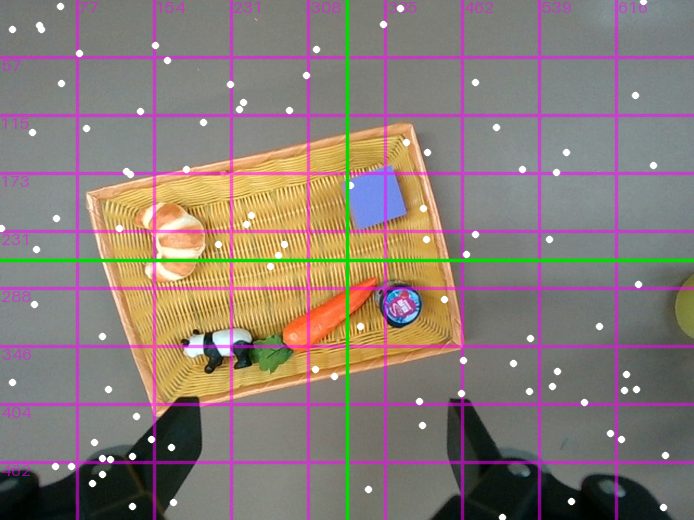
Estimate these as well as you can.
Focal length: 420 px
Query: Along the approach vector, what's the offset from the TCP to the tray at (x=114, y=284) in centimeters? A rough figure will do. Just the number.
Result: 33
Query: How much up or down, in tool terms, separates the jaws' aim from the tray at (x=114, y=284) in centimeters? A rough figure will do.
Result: up 1
